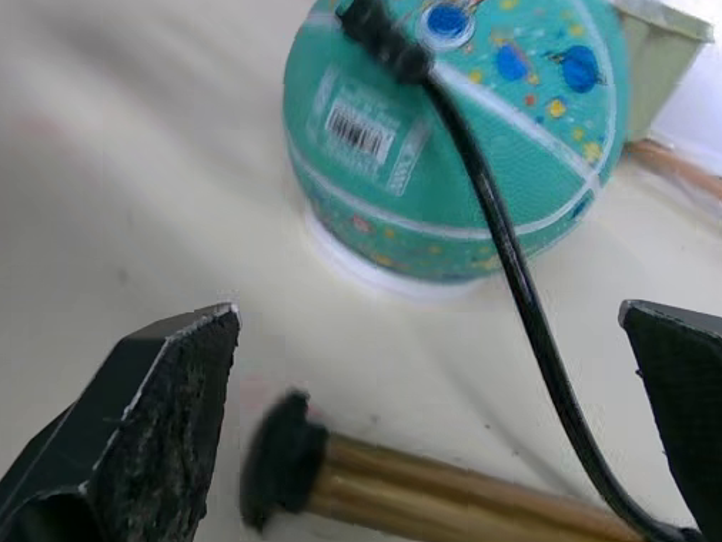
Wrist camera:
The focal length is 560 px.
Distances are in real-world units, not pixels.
Distance, the spot at column 179, row 351 to the spot at column 481, row 497? Reply in plain English.

From the spot at column 179, row 351 to the spot at column 481, row 497 it is 14.8 centimetres.

Camera distance of the spot at column 173, row 437? Reply in plain English.

From the lens, the spot at column 173, row 437 is about 7.3 centimetres away.

From where this photo was taken, how far away is the spot at column 239, row 217? Reply in plain English.

The spot at column 239, row 217 has a depth from the camera of 29.0 centimetres.

nearer the camera? the spot at column 470, row 518 or the spot at column 179, row 351
Reply in plain English.

Comparing the spot at column 470, row 518 with the spot at column 179, row 351, the nearer to the camera is the spot at column 179, row 351.

How much more depth does the spot at column 545, row 228 have than the spot at column 481, row 497? Reply in plain English.

How much farther the spot at column 545, row 228 is than the spot at column 481, row 497 from the camera: 6.5 centimetres.

How far into the scene is the spot at column 482, row 103, counting from the camera? Reply in plain English.

The picture puts the spot at column 482, row 103 at a depth of 21.7 centimetres.

